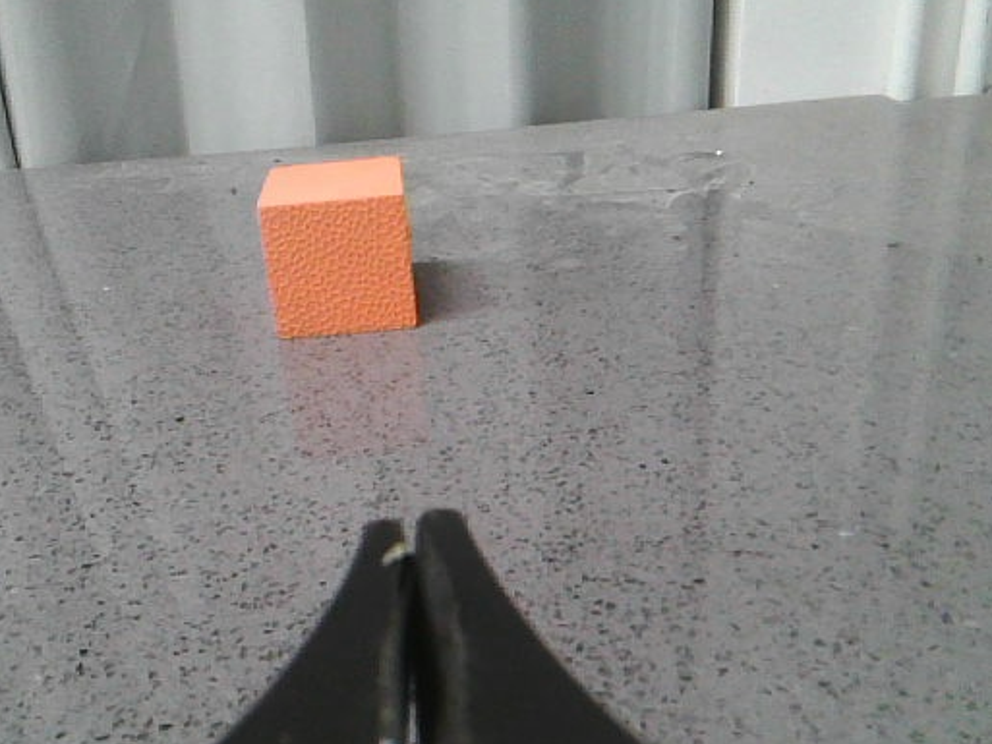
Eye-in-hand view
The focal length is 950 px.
the orange cube measured width: 6 centimeters
